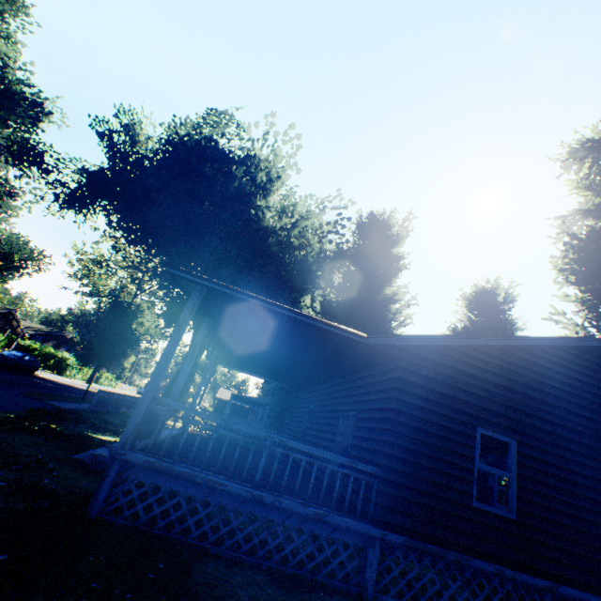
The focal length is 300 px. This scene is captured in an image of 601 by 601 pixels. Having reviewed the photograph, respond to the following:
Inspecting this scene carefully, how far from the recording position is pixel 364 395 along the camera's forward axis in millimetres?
8328

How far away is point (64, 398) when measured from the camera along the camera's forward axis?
18.2m

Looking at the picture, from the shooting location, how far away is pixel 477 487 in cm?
1561

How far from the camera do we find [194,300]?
6543 millimetres

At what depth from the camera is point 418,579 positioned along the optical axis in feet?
23.4

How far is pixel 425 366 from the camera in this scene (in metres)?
7.17

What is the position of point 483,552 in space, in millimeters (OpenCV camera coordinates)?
(3659, 5051, 6020)

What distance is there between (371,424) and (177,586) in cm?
482

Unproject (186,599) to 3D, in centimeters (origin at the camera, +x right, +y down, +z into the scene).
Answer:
(-142, 373, 375)

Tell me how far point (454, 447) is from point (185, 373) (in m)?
6.92

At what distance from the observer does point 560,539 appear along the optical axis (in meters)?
6.44

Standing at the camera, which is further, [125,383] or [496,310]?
[125,383]

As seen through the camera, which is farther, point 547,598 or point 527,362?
point 527,362

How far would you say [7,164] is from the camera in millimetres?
26375

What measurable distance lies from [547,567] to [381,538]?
367 cm

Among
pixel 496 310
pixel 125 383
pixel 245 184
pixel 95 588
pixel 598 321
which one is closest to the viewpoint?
pixel 95 588

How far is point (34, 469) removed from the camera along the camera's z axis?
6.27 metres

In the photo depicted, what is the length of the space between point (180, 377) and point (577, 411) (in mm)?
10388

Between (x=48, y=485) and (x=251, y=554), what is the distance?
13.3 feet

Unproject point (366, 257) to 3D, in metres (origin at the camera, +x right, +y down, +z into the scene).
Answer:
(4.94, -3.19, 22.44)

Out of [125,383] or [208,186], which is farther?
[125,383]

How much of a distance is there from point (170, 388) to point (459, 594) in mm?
27767

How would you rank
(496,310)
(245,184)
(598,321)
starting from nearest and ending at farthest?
(598,321) → (496,310) → (245,184)
